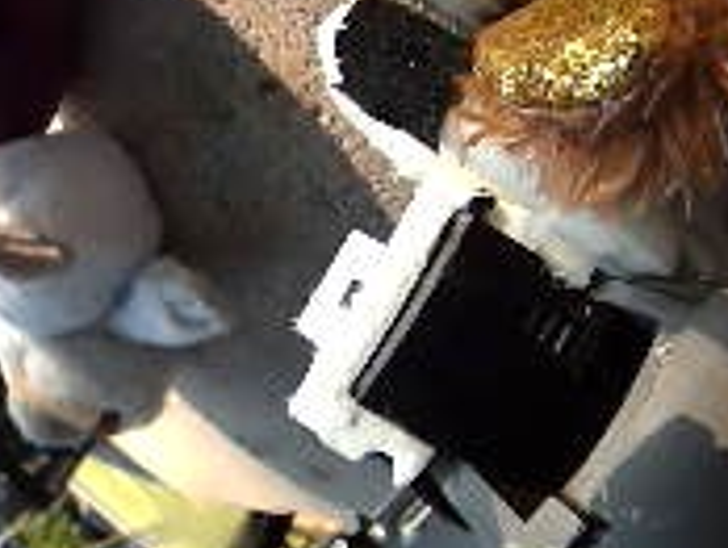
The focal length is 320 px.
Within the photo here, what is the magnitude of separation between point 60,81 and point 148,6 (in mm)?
49

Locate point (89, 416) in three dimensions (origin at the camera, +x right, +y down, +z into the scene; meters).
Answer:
(-0.095, 0.057, 0.084)

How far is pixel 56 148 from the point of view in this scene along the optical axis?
63 mm

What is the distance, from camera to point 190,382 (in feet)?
0.542

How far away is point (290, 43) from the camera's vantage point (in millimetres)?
71

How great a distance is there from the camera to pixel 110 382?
87 millimetres

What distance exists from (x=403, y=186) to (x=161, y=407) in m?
0.126

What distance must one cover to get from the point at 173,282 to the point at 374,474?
6.72 inches

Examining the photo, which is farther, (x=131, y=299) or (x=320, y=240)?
(x=320, y=240)

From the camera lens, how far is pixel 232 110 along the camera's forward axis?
0.271 feet

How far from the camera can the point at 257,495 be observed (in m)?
0.248

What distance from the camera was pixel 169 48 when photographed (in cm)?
7.3

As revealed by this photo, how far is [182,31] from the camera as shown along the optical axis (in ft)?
0.230

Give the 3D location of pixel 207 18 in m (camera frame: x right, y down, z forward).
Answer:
(-0.044, -0.077, 0.068)

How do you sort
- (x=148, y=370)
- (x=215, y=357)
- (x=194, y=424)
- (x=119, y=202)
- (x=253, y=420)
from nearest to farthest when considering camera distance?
(x=119, y=202)
(x=148, y=370)
(x=215, y=357)
(x=253, y=420)
(x=194, y=424)

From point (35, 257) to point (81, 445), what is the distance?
0.093 meters

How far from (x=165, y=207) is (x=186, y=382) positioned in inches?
4.48

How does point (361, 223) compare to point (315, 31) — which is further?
point (361, 223)

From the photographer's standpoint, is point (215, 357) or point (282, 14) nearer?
point (282, 14)

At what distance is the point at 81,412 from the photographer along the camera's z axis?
0.081 m

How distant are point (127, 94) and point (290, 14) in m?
0.071

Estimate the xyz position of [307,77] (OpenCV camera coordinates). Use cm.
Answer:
(-1.4, -5.3, 7.5)

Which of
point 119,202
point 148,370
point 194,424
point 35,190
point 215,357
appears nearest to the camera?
point 35,190
